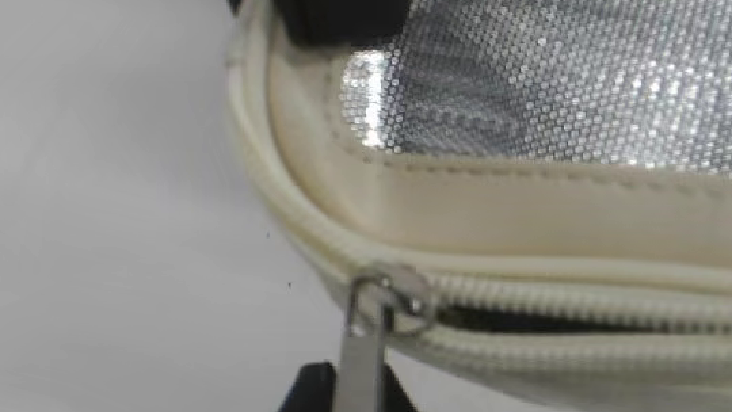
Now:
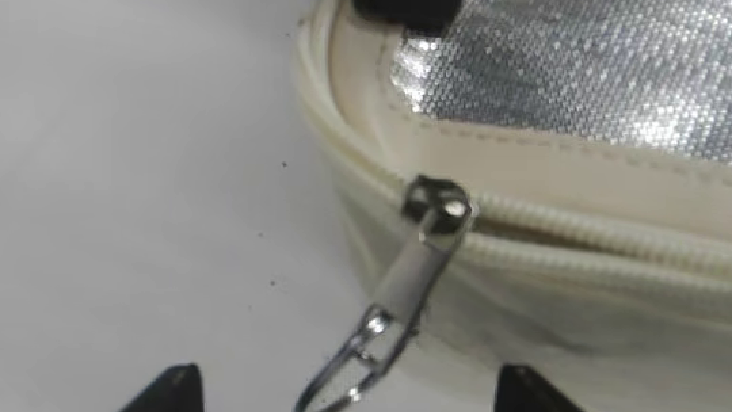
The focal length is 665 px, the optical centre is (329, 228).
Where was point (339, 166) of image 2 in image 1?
[298, 234]
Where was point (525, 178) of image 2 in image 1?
[506, 219]
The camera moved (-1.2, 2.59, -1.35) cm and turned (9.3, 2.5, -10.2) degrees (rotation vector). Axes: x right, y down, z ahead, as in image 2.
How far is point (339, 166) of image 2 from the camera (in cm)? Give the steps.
In image 1: (298, 234)
Lens distortion: small
Corrected for the turn = (298, 234) rotated by (-9.3, -2.5, 10.2) degrees = (258, 334)
Shift in y = 334 - 166 = 168 px
Pixels from centre = 334 - 228 = 106 px
Depth = (focal length * move down - pixels from centre * move ahead) / shift = (665 * 2.59 - 106 * (-1.35)) / 168 = (1722.35 - (-143.1)) / 168 = 1865.45 / 168 = 11.1 cm
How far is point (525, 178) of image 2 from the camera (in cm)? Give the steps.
In image 1: (506, 219)
Lens distortion: small
Corrected for the turn = (506, 219) rotated by (-9.3, -2.5, 10.2) degrees = (467, 356)
Shift in y = 356 - 178 = 178 px
Pixels from centre = 356 - 228 = 128 px
Depth = (focal length * move down - pixels from centre * move ahead) / shift = (665 * 2.59 - 128 * (-1.35)) / 178 = (1722.35 - (-172.8)) / 178 = 1895.15 / 178 = 10.6 cm
